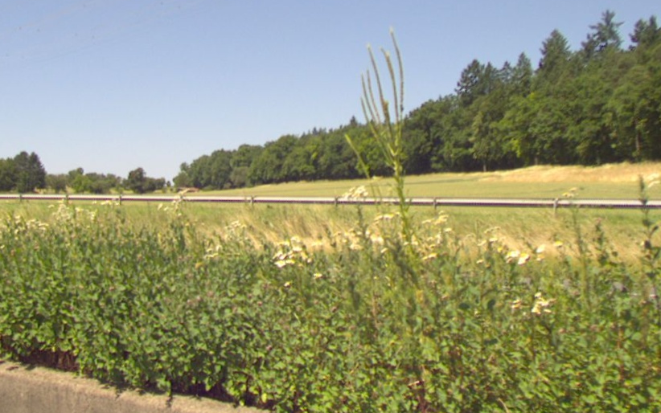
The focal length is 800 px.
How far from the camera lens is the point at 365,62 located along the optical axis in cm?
306

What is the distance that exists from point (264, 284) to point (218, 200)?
99.3ft

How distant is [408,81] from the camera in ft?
9.97

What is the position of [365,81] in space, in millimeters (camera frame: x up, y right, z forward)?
(472, 126, 3167)

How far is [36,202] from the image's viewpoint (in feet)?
134

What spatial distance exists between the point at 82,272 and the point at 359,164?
137 cm

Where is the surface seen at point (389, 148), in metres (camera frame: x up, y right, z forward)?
(0.22, 0.21, 3.14)

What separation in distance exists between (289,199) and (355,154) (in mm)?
28204

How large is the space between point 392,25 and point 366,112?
34 centimetres

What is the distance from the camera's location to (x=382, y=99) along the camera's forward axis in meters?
3.12

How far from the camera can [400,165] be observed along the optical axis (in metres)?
3.13

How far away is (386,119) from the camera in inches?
125

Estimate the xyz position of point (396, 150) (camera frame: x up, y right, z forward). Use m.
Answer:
(0.21, 0.24, 3.14)

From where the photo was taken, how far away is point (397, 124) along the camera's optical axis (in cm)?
315

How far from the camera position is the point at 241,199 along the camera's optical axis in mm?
33188

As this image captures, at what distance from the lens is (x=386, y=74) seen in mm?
3099
